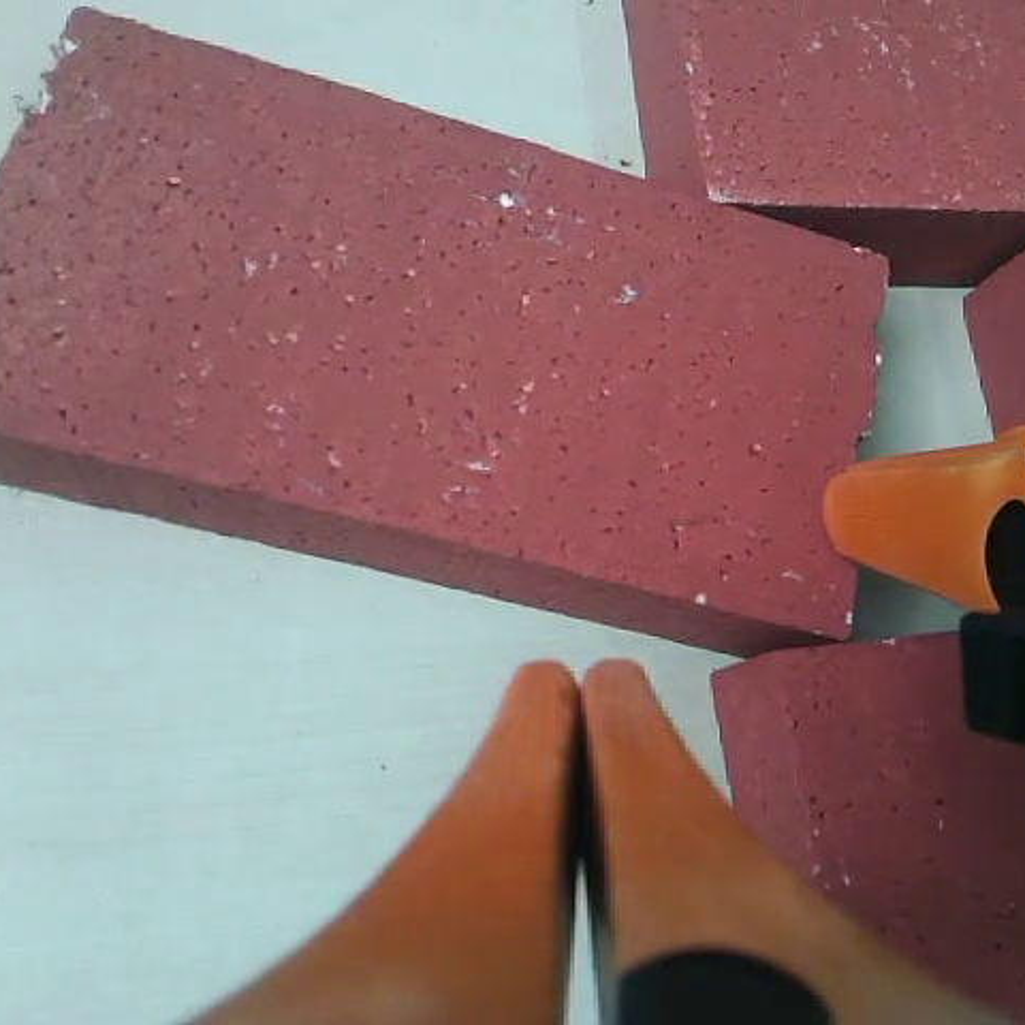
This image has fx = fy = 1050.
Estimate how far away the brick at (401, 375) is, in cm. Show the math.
Real size ≈ 12.3 cm
Edge pixels: (358, 563), (460, 124)
Size in the image = √((460 - 358)² + (563 - 124)²) = 451 px
Depth = focal length × real size / size in the image = 1050 × 12.3 / 451 = 28.6 cm
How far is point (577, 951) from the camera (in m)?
0.103
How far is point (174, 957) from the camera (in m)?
0.258
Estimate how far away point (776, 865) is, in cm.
7.7
